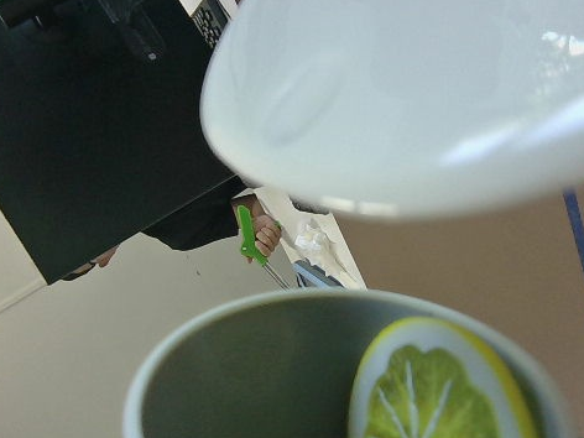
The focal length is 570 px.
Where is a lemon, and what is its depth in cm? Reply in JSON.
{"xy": [442, 425], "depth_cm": 13.2}
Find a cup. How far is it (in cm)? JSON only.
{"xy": [244, 411], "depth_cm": 14.7}
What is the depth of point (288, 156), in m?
0.092
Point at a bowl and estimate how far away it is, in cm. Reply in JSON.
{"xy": [442, 77], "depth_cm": 9.1}
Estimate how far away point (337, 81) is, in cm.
9.6
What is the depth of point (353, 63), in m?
0.097
